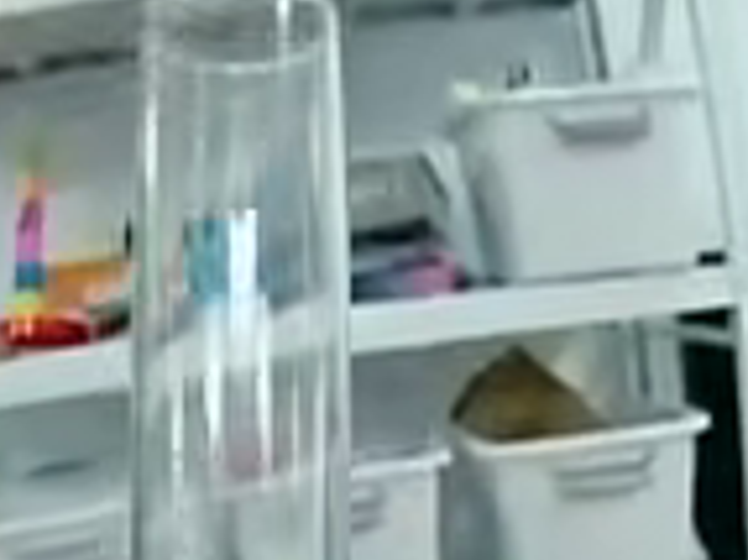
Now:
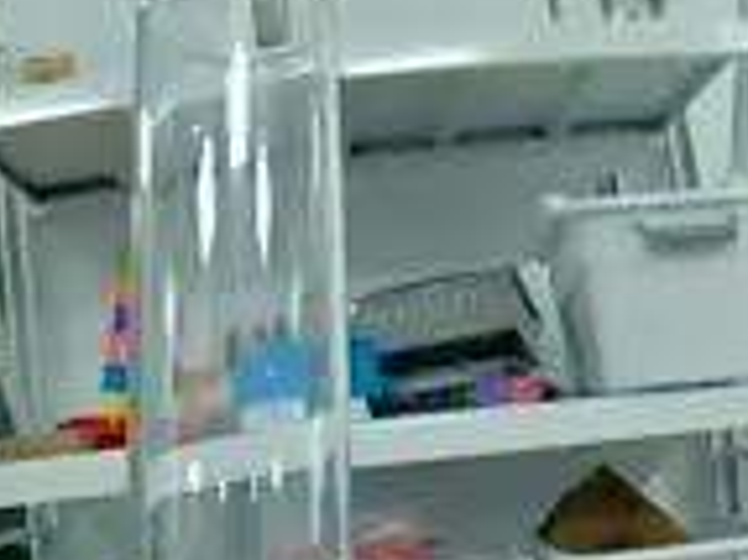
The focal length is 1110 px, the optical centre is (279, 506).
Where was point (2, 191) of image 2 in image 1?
out of view
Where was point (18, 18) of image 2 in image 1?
out of view
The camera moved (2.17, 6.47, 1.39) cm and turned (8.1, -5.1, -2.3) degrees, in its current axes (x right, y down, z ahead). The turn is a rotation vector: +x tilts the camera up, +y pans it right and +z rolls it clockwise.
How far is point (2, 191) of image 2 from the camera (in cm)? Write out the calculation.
Match in image 1: out of view, so can't triangulate
Depth ≈ 168.7 cm
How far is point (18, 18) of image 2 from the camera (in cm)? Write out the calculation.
Match in image 1: out of view, so can't triangulate
Depth ≈ 178.9 cm
